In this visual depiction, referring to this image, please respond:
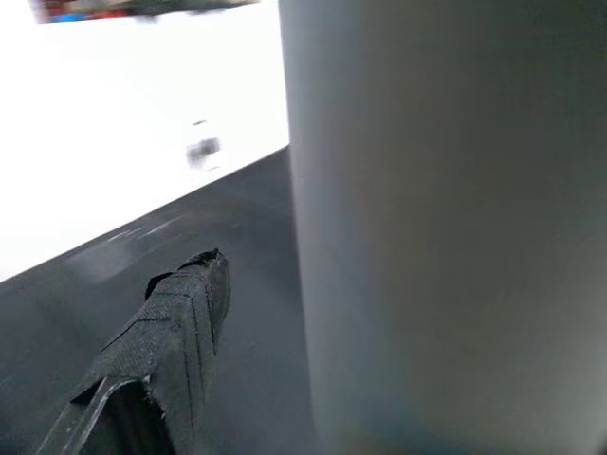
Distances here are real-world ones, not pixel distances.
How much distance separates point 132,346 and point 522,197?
0.065m

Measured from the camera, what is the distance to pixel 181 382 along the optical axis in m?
0.068

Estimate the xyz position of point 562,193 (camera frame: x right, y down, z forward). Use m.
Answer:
(0.033, -0.004, 0.048)

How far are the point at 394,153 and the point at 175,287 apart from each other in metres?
0.053

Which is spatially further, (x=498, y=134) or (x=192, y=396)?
(x=192, y=396)

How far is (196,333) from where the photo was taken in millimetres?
75

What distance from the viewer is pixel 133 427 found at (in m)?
0.060

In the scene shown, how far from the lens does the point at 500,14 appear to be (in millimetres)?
44

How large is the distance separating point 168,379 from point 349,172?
4.5 centimetres

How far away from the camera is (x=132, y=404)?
59mm

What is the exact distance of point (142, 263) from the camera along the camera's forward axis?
1.046 ft

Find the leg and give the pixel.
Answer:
(446, 228)

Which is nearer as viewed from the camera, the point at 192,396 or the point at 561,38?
the point at 561,38

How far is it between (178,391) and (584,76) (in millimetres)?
74

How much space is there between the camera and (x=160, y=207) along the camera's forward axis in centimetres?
40.6

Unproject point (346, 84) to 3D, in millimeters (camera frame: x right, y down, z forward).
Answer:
(6, -20, 57)

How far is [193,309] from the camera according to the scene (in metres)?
0.076
